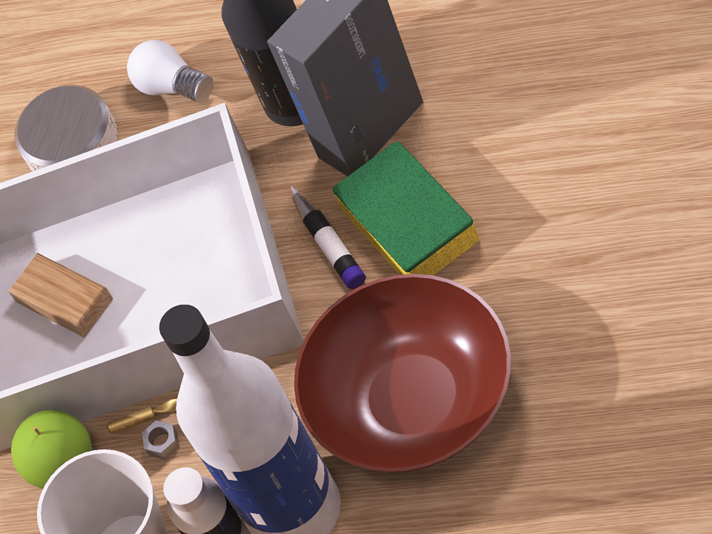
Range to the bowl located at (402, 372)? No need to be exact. 1.7m
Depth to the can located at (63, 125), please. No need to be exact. 1.9m
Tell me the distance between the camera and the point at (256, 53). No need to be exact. 1.8m
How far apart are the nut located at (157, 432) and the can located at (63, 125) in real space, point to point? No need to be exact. 0.3m
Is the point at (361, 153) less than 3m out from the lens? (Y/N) Y
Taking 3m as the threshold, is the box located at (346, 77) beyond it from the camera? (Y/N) N
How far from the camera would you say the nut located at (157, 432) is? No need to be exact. 1.8m
